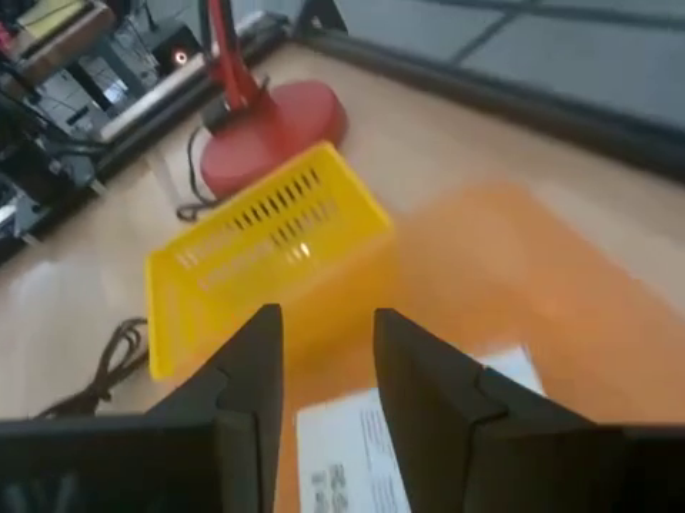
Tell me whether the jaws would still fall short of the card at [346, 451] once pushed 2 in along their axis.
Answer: yes
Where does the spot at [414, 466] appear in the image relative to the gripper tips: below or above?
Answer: below
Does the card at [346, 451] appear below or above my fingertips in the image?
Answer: below
